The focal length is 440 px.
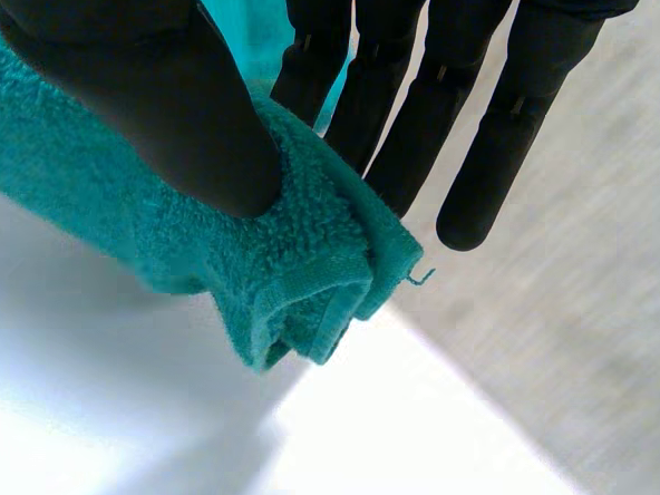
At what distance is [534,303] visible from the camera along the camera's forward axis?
23.15 inches

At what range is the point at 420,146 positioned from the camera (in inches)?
5.20

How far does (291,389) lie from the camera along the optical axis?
1.228 feet

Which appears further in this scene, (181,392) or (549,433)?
(549,433)

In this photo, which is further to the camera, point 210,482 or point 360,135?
point 210,482

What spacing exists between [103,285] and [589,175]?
561 millimetres

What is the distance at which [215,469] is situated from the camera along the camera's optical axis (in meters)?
0.27

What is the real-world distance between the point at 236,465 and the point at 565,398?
0.47m

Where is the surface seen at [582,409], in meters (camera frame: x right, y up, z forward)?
(0.323, -0.208, 0.565)

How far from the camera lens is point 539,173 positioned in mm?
581

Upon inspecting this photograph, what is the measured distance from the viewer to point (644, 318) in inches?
20.89

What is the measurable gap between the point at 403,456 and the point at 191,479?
0.21 m

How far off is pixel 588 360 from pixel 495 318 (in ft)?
0.40

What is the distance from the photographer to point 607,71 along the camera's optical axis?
0.54 metres

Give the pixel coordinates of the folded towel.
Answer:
(287, 273)

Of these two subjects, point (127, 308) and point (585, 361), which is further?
point (585, 361)

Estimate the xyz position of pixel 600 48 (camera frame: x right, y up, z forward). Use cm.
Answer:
(34.0, 25.0, 54.2)

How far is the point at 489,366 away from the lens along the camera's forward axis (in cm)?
61.8
